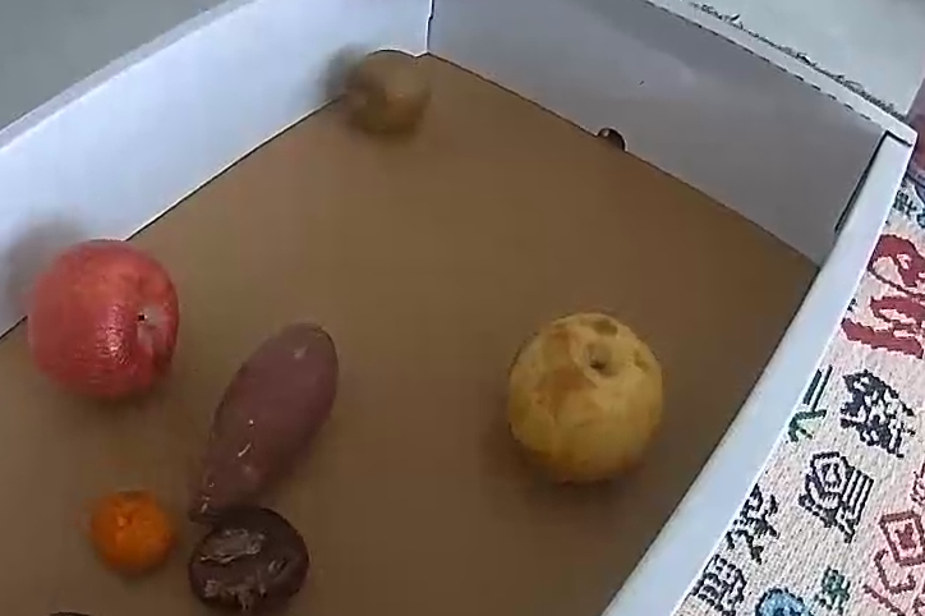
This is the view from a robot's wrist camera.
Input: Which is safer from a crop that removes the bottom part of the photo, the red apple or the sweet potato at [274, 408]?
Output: the red apple
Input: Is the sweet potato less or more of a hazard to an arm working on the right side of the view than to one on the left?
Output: less
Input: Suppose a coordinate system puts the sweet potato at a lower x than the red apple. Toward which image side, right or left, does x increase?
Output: left
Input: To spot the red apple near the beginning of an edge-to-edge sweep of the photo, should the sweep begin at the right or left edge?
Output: left
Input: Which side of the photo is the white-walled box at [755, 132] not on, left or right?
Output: left
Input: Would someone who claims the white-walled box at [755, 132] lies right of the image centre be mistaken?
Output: no
